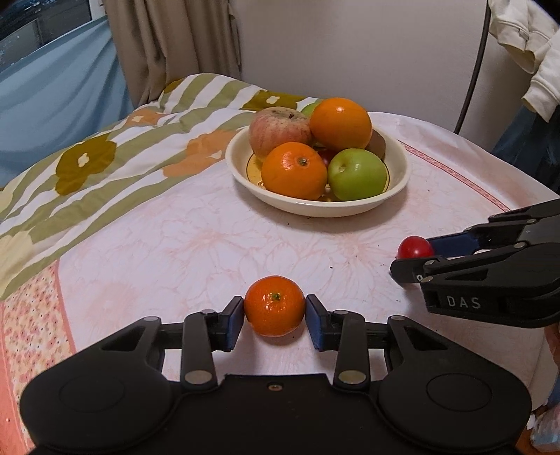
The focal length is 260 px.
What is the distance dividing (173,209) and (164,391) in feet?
0.755

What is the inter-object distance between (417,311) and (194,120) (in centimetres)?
80.2

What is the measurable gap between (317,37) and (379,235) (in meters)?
1.035

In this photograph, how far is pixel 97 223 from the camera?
516 mm

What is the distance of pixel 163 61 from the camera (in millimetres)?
867

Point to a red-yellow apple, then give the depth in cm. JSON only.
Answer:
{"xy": [276, 131], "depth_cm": 23.3}

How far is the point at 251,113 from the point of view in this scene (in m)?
0.774

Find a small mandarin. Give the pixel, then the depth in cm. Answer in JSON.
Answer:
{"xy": [275, 305], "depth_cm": 13.4}

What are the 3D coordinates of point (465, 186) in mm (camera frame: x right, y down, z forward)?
(250, -75, 270)

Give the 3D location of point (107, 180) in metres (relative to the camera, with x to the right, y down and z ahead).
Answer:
(-0.468, -0.176, 0.608)

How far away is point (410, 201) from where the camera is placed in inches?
9.88

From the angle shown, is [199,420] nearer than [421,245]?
Yes

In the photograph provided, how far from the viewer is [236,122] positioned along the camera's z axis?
0.729m

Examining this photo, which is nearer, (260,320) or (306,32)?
(260,320)

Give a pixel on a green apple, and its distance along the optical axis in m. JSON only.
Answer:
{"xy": [356, 173], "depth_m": 0.208}

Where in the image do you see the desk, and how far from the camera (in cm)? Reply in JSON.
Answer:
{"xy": [196, 252], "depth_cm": 21.9}

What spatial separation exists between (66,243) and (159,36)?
36.26 inches

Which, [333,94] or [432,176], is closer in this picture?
[432,176]

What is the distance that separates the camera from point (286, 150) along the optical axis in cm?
21.4

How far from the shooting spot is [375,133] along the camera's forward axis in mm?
269

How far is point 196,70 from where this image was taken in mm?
1060
